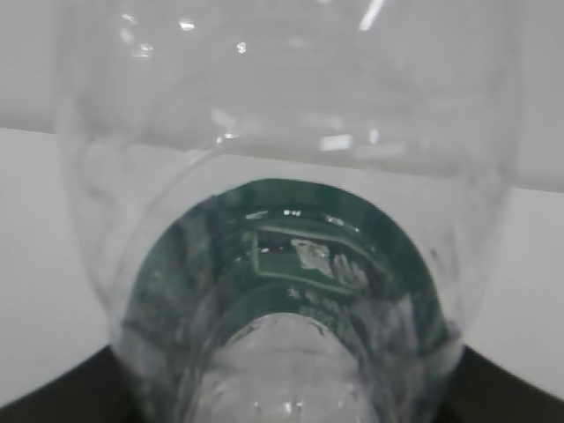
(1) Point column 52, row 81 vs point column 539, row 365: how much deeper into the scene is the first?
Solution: 205 mm
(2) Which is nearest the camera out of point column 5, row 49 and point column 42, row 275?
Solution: Point column 42, row 275
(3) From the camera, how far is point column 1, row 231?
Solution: 313 mm
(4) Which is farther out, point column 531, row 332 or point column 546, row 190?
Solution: Point column 546, row 190
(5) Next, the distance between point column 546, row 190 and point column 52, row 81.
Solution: 473 mm
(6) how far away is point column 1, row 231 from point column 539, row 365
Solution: 350 mm
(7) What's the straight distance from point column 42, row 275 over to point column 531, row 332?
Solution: 291 mm
